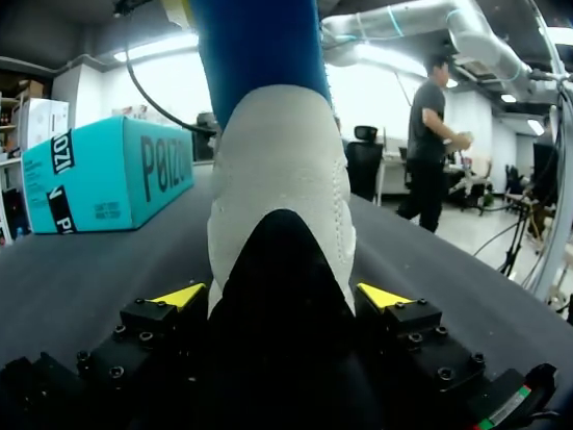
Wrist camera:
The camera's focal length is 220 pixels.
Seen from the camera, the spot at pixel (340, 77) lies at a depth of 2.91 m.
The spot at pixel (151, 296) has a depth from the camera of 0.13 m.
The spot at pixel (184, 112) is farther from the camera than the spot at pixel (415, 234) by 2.43 m.
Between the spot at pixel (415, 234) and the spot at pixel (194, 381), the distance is 0.27 m.
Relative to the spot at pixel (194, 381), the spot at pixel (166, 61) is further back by 2.30 m.
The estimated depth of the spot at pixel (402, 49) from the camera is 2.39 m.
